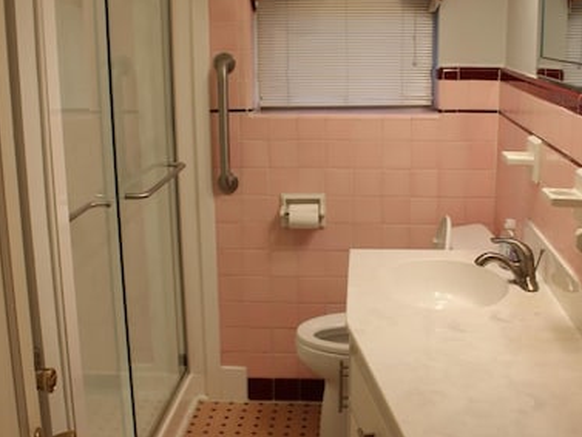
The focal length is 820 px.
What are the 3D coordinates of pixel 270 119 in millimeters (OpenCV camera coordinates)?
(-76, -377, 3109)

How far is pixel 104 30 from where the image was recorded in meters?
2.37

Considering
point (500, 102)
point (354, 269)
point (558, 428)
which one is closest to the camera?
point (558, 428)

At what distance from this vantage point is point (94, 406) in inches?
91.9

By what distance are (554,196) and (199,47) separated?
5.38 feet

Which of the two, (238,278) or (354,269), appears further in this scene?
(238,278)

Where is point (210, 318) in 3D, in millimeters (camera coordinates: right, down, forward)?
(-325, 406, 3325)

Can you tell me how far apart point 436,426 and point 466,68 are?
190 centimetres

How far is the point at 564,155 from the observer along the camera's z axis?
2.06 meters

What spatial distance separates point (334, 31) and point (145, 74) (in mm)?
805

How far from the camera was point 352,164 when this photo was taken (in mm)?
3140

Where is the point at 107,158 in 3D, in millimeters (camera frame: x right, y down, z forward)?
(-536, -176, 2392)

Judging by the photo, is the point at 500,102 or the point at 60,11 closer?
the point at 60,11

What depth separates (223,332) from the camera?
3351 mm

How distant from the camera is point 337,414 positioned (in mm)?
2959

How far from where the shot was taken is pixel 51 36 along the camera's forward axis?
1.35 m

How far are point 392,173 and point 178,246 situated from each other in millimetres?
888

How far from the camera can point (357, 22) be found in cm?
317

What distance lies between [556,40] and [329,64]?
3.91 feet

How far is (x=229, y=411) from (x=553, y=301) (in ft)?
5.48

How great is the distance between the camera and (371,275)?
2268 mm

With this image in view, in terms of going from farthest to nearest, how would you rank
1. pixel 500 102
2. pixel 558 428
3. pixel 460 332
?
pixel 500 102, pixel 460 332, pixel 558 428

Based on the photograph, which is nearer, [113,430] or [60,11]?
[60,11]
